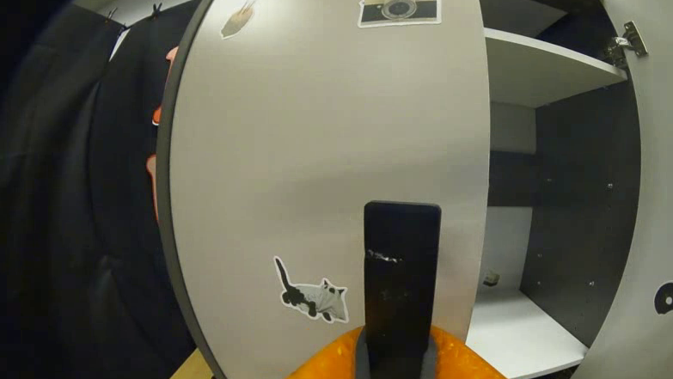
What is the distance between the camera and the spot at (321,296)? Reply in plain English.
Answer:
Its depth is about 15.8 centimetres.
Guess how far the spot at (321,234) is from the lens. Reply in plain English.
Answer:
Roughly 15.4 centimetres from the viewpoint.
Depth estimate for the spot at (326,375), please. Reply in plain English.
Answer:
The depth is 8.3 centimetres.
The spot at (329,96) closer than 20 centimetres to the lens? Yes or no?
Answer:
yes
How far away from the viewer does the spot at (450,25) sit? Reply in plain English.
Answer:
I'd say 12.8 centimetres.
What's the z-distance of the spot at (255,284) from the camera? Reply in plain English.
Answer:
16.6 centimetres.
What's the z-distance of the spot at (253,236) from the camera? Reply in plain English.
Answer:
Roughly 16.1 centimetres.
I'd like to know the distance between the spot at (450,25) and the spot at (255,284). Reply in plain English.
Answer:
Roughly 22.2 centimetres in a straight line.
